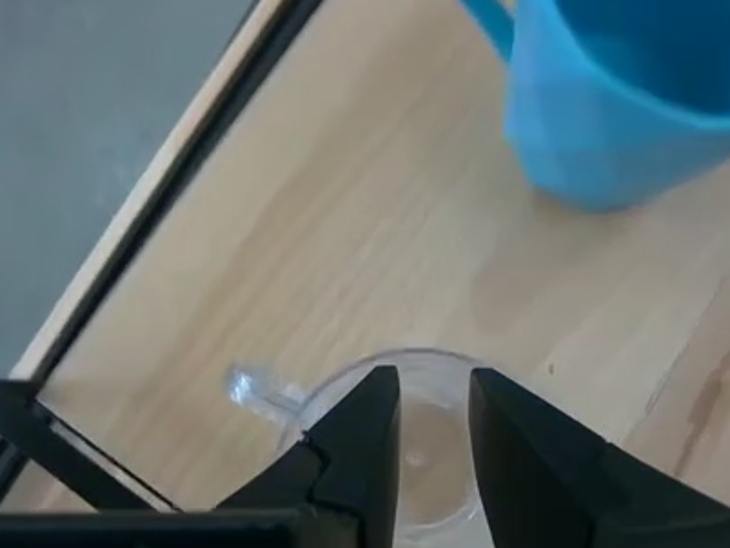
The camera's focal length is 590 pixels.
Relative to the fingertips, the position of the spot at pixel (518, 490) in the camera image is lower.
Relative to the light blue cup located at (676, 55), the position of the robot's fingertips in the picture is lower.
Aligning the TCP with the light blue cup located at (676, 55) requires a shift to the right.
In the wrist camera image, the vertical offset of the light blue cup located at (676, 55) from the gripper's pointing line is 6.3 centimeters up.
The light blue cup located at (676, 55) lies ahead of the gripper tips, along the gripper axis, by 12.7 centimeters.
